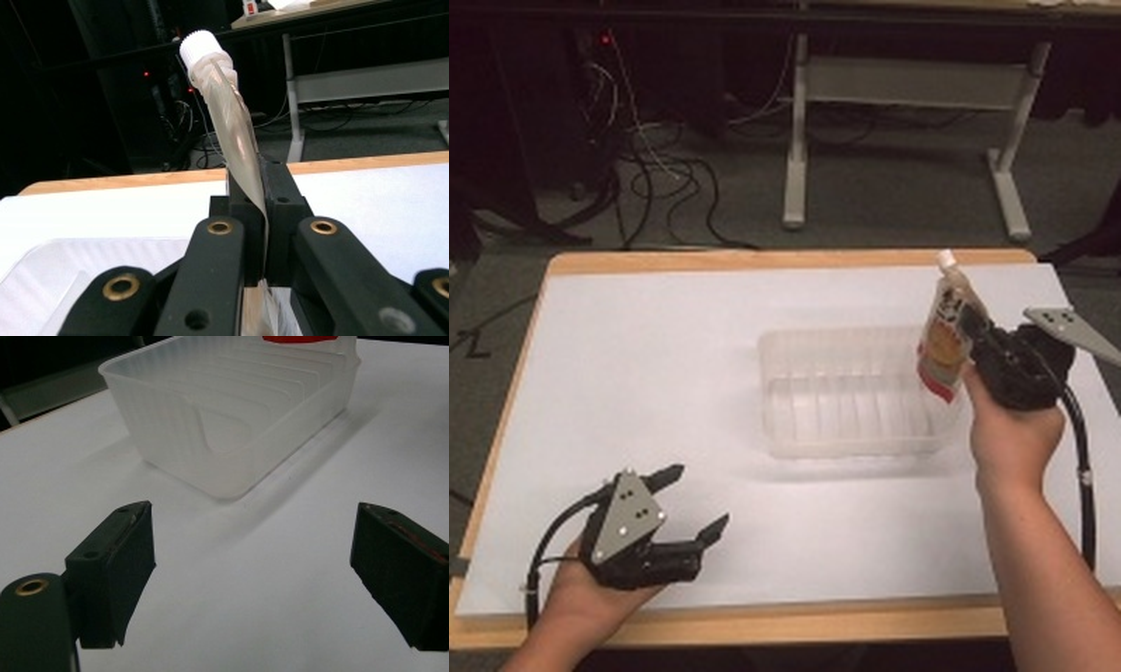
Query: Distance of pixel (139, 104) relative to pixel (51, 227)? [m] Reply in plain English.
Result: Looks like 1.23 m.
Query: As seen in the photo, which lies farther from the camera: pixel (51, 227) or pixel (339, 84)? Reply in plain English.
Result: Pixel (339, 84) lies farther out.
Query: Compute the depth of pixel (322, 260) in camera coordinates. [m] Reply in plain English.
Result: Looks like 0.06 m.
